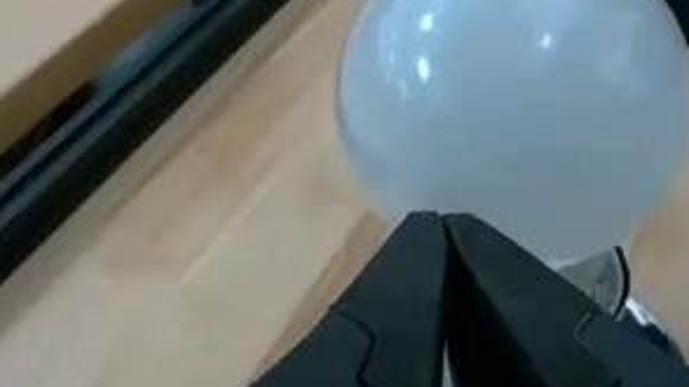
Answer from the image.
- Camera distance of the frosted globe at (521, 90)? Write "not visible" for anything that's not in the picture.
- approximately 11.2 cm
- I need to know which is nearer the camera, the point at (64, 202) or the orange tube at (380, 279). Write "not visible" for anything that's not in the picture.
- not visible
